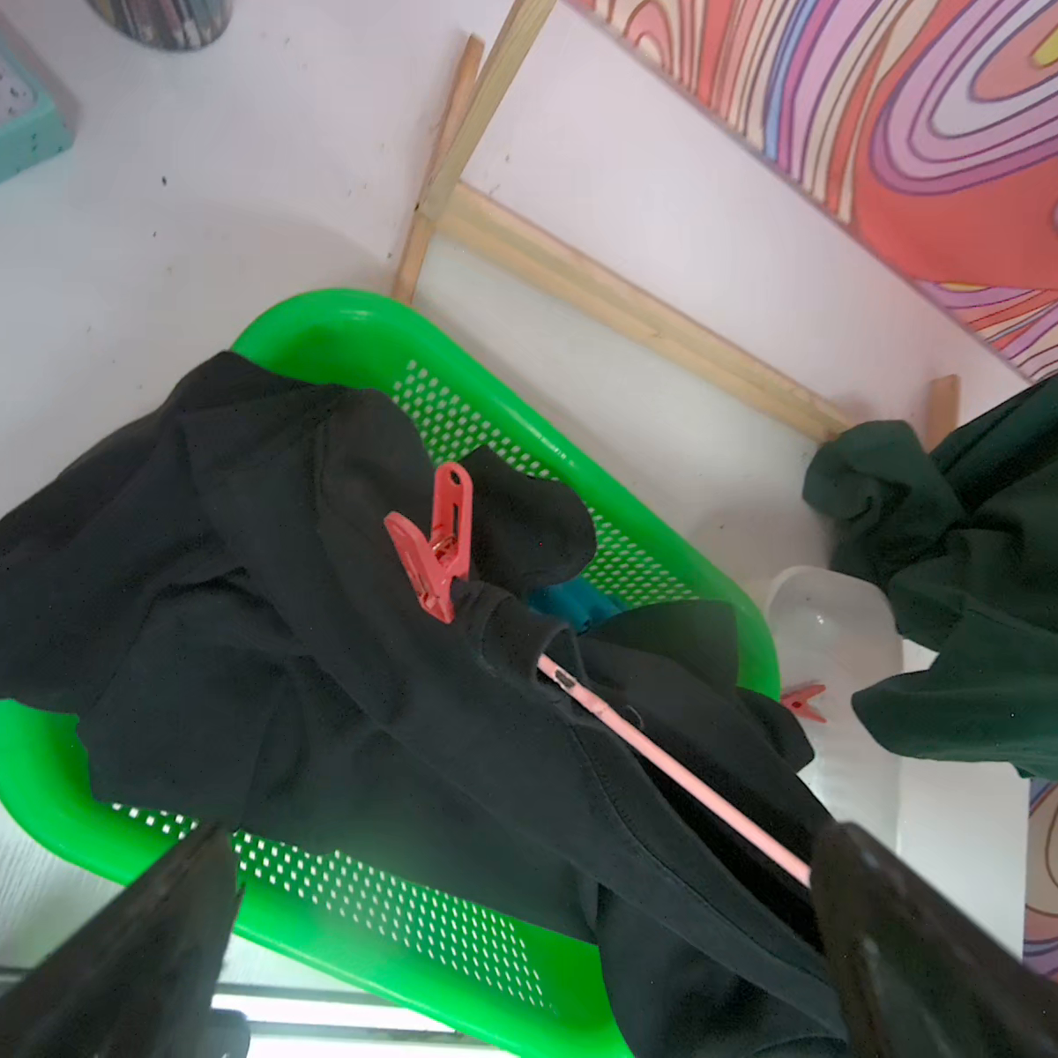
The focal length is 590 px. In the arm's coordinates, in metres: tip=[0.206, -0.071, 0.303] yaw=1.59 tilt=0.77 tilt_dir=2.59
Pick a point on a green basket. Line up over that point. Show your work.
Green basket: pixel (326, 320)
Going straight down, the gripper lands at: (316, 702)
Offset right in the image ≈ -0.004 m
Offset up in the image ≈ 0.172 m
Image right, in the arm's axes = (cos(yaw), sin(yaw)) = (cos(1.59), sin(1.59)) = (-0.019, 1.000)
Image up, in the arm's axes = (-sin(yaw), cos(yaw)) = (-1.000, -0.019)
Move = offset right × image right + offset up × image up = -0.004 × (-0.019, 1.000) + 0.172 × (-1.000, -0.019) = (-0.172, -0.007) m
Target = tip + move = (0.206, -0.071) + (-0.172, -0.007) = (0.034, -0.078) m
Distance to move = √((-0.172)² + (-0.007)²) = 0.172 m
Already lined up (within 0.02 m)? 0.172 ≥ 0.02, so no
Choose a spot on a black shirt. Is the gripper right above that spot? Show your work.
Black shirt: pixel (262, 642)
Going straight down, the gripper lands at: (316, 702)
Offset right in the image ≈ -0.025 m
Offset up in the image ≈ 0.026 m
Image right, in the arm's axes = (cos(yaw), sin(yaw)) = (cos(1.59), sin(1.59)) = (-0.019, 1.000)
Image up, in the arm's axes = (-sin(yaw), cos(yaw)) = (-1.000, -0.019)
Move = offset right × image right + offset up × image up = -0.025 × (-0.019, 1.000) + 0.026 × (-1.000, -0.019) = (-0.026, -0.025) m
Target = tip + move = (0.206, -0.071) + (-0.026, -0.025) = (0.180, -0.096) m
Distance to move = √((-0.026)² + (-0.025)²) = 0.036 m
Lined up (within 0.02 m)? 0.036 ≥ 0.02, so no
